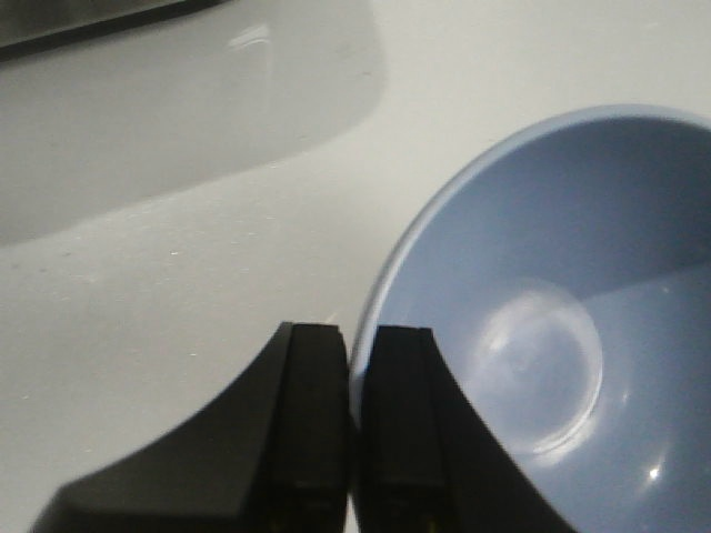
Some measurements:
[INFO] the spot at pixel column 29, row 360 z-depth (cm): 26.2
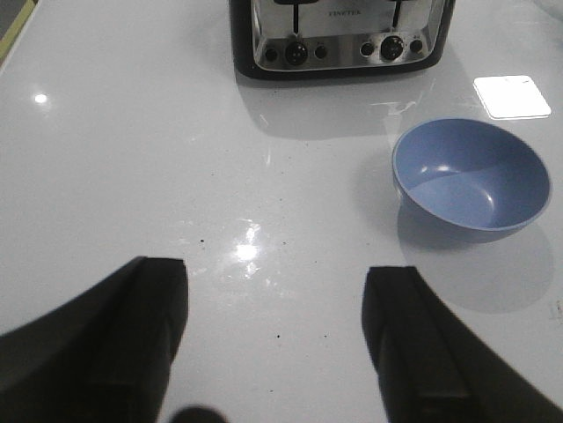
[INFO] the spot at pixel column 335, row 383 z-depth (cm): 32.7
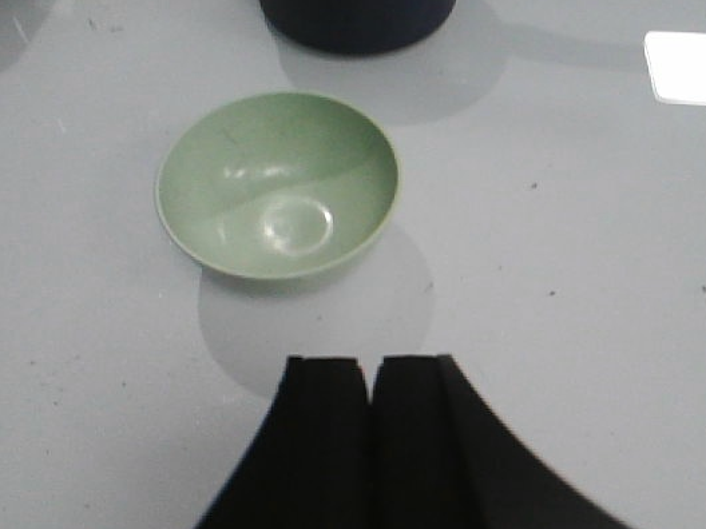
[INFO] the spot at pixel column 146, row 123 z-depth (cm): 46.2
